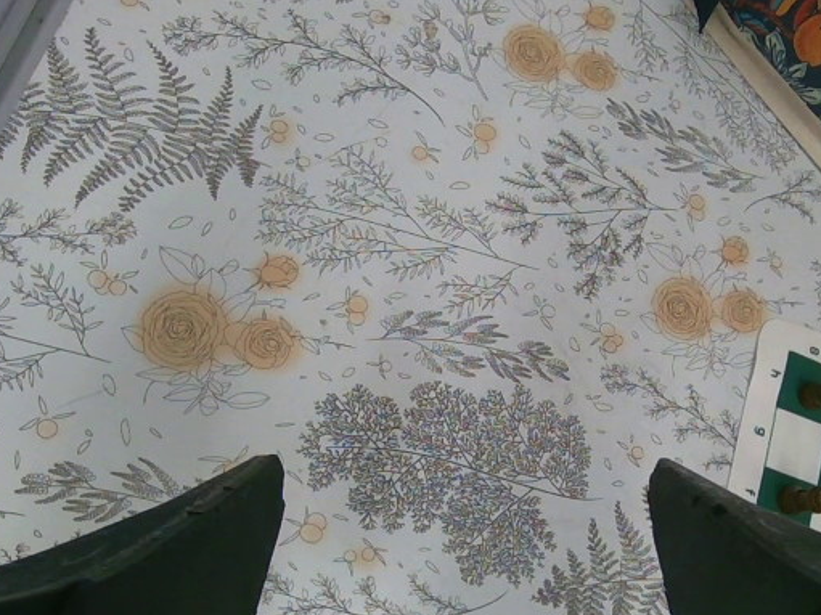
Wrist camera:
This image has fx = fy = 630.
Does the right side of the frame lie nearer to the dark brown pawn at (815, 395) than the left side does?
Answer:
yes
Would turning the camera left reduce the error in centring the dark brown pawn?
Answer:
no
